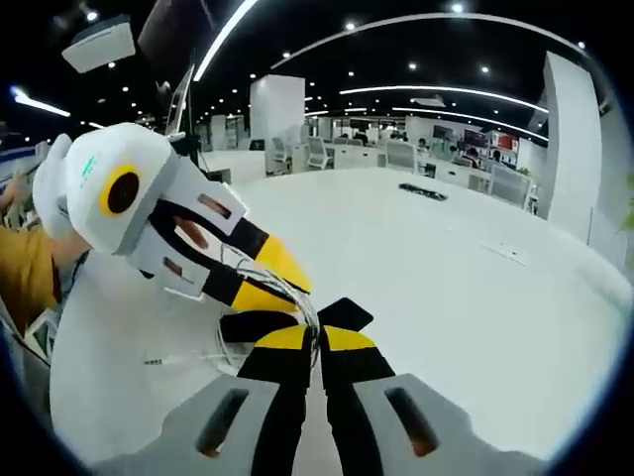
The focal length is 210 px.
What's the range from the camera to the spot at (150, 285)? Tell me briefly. Somewhere near 0.181 m.
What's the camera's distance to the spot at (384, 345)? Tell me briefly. Approximately 0.135 m.
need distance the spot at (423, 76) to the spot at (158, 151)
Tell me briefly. About 5.184 m.
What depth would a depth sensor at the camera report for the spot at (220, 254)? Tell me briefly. About 0.248 m from the camera.
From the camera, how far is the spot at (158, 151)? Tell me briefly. About 0.088 m from the camera.
